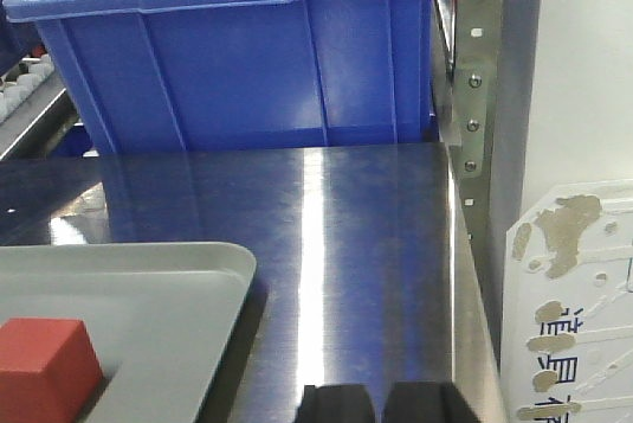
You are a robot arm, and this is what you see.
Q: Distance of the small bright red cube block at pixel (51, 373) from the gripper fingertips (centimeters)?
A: 18.4 cm
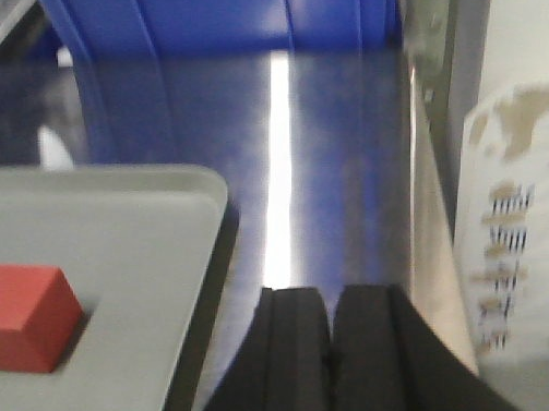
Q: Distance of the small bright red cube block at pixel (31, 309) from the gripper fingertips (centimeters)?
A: 17.5 cm
